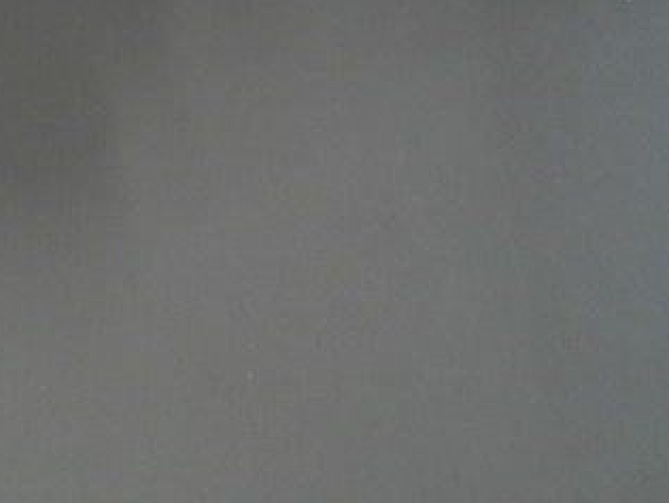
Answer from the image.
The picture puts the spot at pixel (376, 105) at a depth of 15.7 inches.
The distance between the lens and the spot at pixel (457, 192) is 15.7 inches.
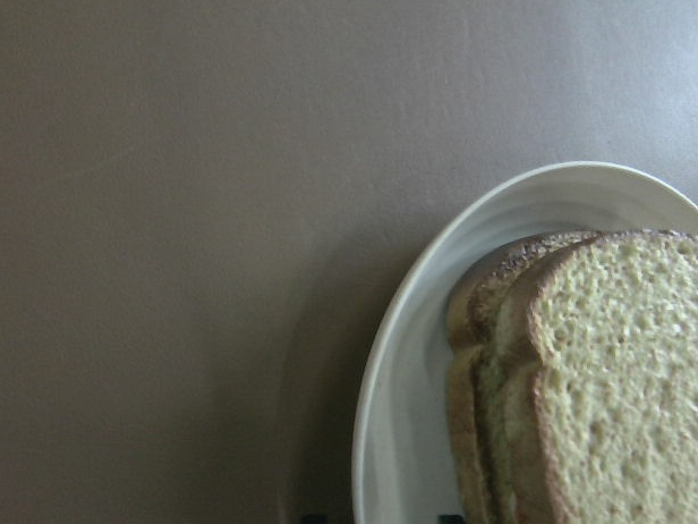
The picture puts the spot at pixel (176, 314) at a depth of 6.2 inches.
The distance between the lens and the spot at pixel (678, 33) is 10.1 inches.
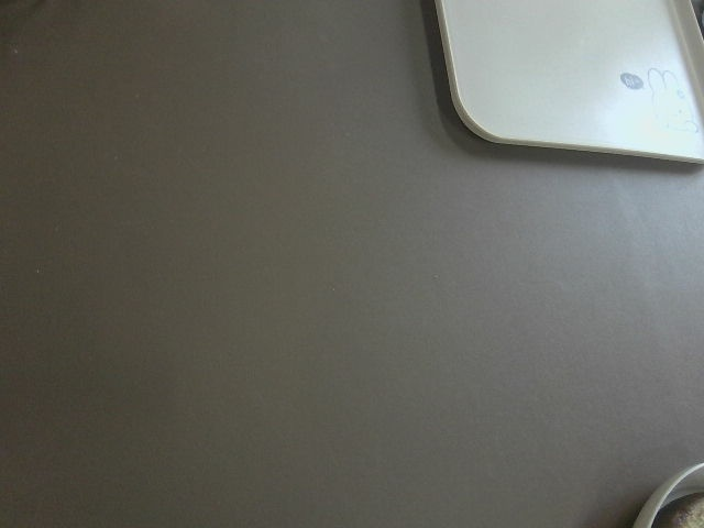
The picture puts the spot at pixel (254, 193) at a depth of 11.7 inches.
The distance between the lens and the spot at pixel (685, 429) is 14.7 inches.
